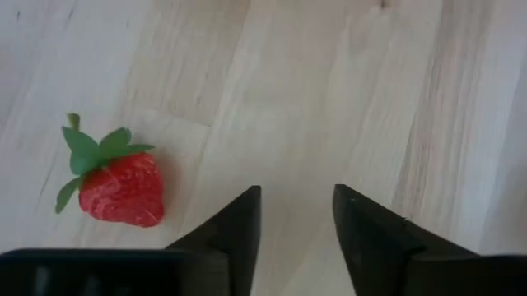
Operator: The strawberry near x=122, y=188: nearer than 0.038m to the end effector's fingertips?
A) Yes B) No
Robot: B
